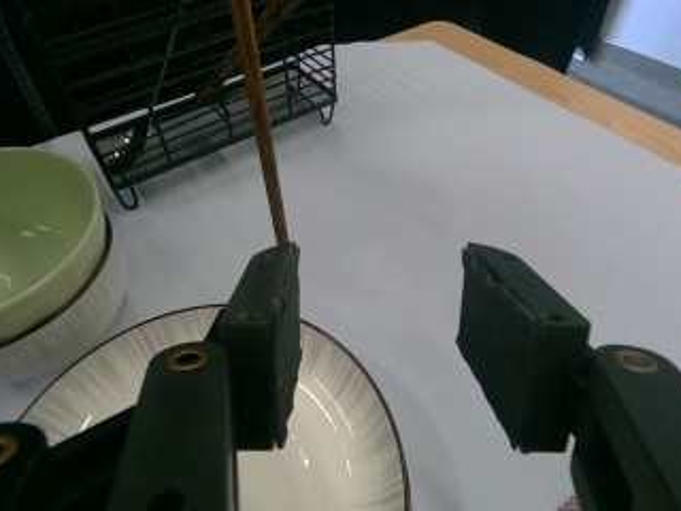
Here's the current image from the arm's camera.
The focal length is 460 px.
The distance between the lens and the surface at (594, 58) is 171.9 cm.
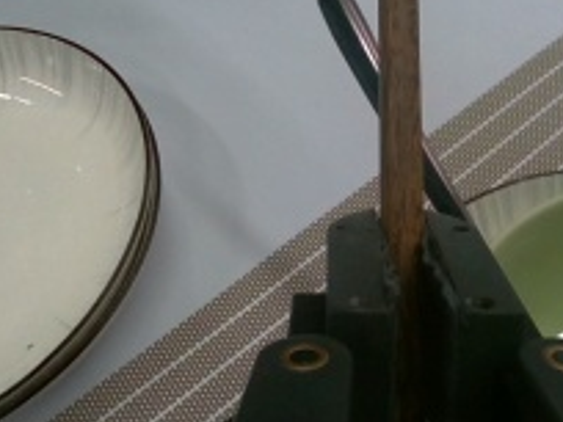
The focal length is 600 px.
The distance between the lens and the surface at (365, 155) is 26.3 cm.
